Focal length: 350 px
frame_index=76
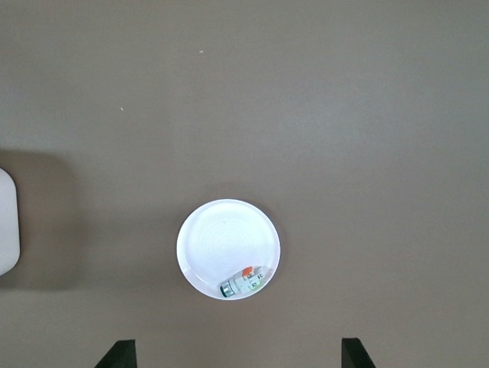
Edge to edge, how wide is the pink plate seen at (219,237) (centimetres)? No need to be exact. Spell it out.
Nineteen centimetres

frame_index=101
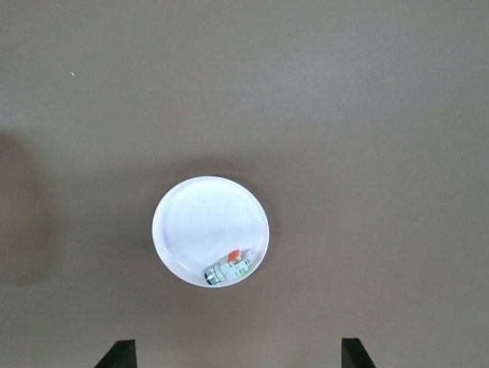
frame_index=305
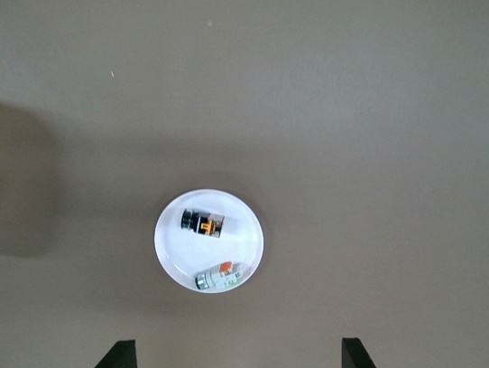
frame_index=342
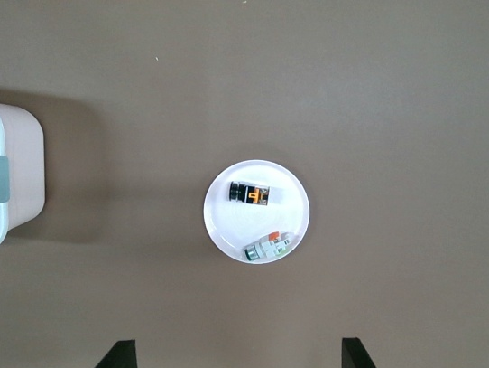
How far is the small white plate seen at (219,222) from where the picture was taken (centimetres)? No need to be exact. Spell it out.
Sixty-three centimetres

